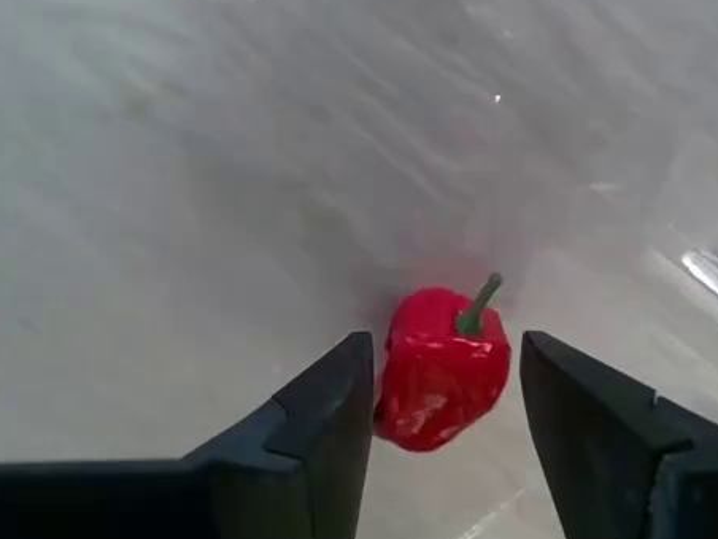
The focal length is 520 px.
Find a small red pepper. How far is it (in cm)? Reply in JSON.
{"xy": [439, 368], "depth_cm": 9.4}
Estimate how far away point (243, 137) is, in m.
0.096
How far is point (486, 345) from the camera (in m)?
0.095
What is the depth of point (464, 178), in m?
0.099
